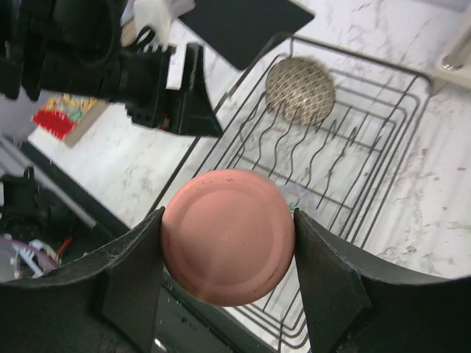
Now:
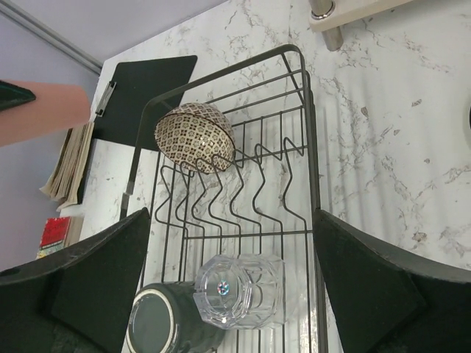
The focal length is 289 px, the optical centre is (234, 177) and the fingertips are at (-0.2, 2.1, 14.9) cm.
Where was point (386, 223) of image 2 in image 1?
[394, 230]
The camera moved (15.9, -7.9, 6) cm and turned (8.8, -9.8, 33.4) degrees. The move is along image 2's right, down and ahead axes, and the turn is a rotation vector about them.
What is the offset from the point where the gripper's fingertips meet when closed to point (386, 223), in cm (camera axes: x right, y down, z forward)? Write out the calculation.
Same point in image 1: (394, 230)
Lens distortion: small
Without the rotation = (394, 230) rotated by (-8.8, 9.8, -33.4) degrees = (484, 156)
Parallax in x = 484 − 386 = 98 px
Pixels from centre = 484 − 234 = 250 px
Depth = (focal length × move right − pixels from centre × move ahead) ÷ parallax = (289 × 15.9 − 250 × 6) ÷ 98 = (4595.1 − 1500) ÷ 98 = 3095.1 ÷ 98 = 31.6 cm
Right of the camera ≈ 16.9 cm
Down from the camera ≈ 5.2 cm
From the fingertips = (right, down, depth) − fingertips = (16.9, 5.2, 31.6) − (-0.2, 2.1, 14.9) = (17.1, 3.1, 16.7) cm
Is that point where the fingertips would close? no
